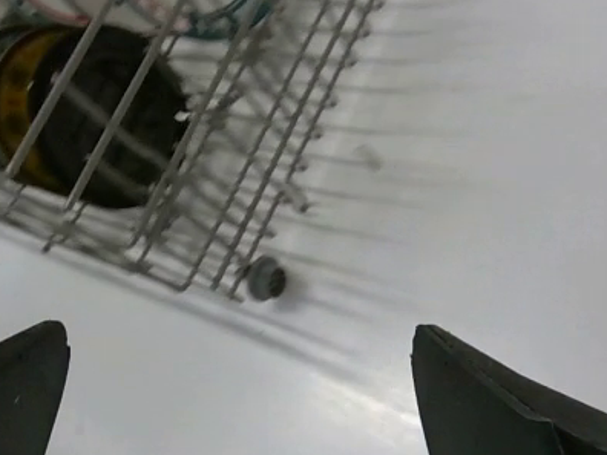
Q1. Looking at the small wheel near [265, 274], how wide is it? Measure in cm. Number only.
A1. 3

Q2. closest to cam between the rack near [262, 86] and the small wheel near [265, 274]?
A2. small wheel

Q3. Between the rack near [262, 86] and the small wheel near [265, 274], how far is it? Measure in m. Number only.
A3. 0.20

